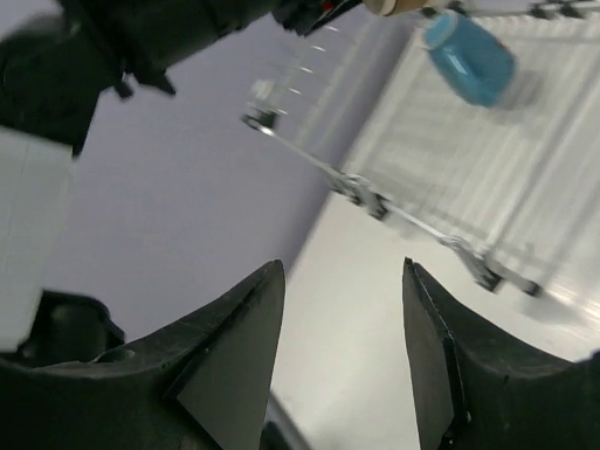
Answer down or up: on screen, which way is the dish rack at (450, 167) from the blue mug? down
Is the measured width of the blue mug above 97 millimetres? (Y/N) N
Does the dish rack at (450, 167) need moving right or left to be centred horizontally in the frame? left
